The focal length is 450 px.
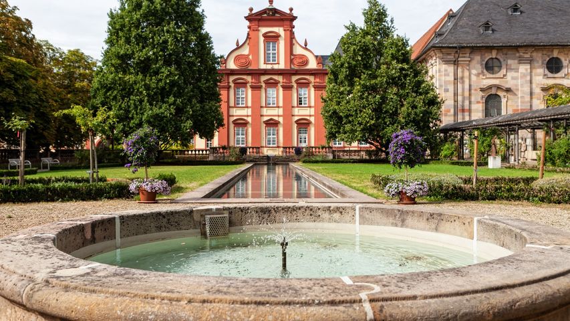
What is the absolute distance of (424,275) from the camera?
266 cm

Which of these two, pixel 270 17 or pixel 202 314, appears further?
pixel 270 17

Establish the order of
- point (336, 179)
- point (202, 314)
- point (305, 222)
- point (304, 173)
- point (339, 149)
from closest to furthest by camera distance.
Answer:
point (202, 314) → point (305, 222) → point (336, 179) → point (304, 173) → point (339, 149)

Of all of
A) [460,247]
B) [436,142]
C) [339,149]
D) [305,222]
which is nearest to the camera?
[460,247]

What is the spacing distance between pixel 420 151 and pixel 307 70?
115 feet

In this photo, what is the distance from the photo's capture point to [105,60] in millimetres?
30562

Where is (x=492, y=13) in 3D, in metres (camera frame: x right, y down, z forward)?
(18.99, -13.46, 40.66)

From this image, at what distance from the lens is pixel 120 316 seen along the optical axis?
2.23 m

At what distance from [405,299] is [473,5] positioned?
147 feet

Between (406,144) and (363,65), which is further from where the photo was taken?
(363,65)

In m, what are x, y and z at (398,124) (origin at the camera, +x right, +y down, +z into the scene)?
(8.16, -2.62, 31.97)

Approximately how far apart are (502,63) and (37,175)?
36.8 metres

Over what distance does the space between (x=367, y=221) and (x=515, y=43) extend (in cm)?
3806

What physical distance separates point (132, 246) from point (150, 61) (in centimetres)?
2607

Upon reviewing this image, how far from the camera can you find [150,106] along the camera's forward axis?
95.0 feet

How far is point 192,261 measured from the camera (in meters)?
5.36

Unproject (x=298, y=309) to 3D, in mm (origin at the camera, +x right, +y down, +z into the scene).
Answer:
(65, 726, 2162)

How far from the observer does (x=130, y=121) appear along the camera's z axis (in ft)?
95.3

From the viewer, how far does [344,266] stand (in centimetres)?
508

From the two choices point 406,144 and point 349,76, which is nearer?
point 406,144

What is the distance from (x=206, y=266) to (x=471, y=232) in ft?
10.8

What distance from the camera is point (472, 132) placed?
3100 cm

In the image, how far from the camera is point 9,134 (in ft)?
89.2
